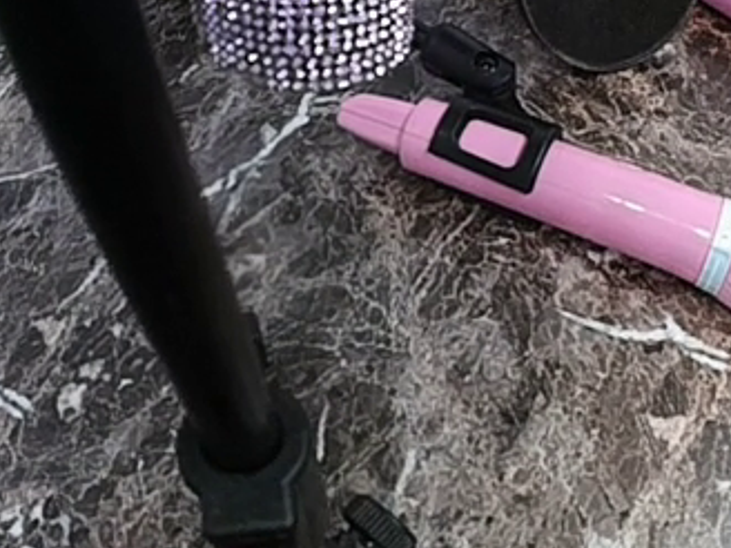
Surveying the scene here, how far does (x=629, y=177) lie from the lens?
0.283 m

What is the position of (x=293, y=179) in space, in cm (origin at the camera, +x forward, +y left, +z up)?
(34.0, 3.2, 4.2)

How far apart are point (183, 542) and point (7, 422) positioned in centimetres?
8.8

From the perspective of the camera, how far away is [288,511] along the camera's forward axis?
0.097m

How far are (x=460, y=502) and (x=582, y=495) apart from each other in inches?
1.67

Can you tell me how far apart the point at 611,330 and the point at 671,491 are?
0.220 feet

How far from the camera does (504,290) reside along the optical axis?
30.0 cm

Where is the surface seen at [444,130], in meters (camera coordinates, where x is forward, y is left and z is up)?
(0.300, -0.032, 0.056)

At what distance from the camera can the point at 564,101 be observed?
14.15 inches

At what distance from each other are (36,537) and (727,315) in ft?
0.899

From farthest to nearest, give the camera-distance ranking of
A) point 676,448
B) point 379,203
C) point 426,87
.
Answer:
point 426,87
point 379,203
point 676,448

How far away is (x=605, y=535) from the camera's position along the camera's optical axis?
0.242m

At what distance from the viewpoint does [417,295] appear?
11.85 inches

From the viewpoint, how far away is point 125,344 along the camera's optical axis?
0.293 metres

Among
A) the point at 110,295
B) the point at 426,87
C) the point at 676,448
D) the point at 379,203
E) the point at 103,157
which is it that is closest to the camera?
the point at 103,157

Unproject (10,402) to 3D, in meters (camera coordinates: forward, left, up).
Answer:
(0.278, 0.139, -0.054)

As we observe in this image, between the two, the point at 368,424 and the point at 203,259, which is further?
the point at 368,424

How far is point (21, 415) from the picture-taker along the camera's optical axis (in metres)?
0.274

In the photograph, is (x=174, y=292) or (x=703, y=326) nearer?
(x=174, y=292)

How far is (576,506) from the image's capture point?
249 mm

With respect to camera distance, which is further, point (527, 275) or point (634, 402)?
point (527, 275)

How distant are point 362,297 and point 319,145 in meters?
0.086

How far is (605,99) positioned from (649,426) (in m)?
0.170
